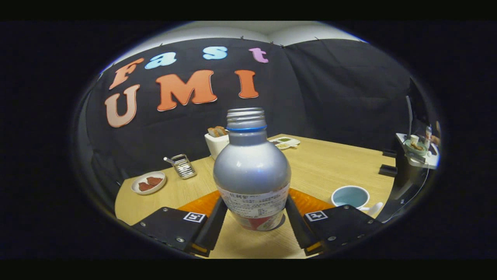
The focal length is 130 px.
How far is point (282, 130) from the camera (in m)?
0.93
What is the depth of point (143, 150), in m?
0.52
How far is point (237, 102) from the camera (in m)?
0.72
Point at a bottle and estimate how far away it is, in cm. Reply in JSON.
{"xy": [252, 172], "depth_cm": 8.1}
